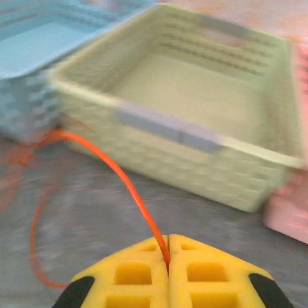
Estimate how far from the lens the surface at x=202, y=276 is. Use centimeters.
7.3 cm

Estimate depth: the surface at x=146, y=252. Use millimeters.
77 mm

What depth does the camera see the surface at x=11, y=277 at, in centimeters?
17.4 cm

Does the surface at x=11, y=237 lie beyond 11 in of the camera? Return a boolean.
false

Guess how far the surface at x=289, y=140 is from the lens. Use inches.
8.0 in

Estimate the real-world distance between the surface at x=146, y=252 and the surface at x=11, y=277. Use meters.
0.146 m

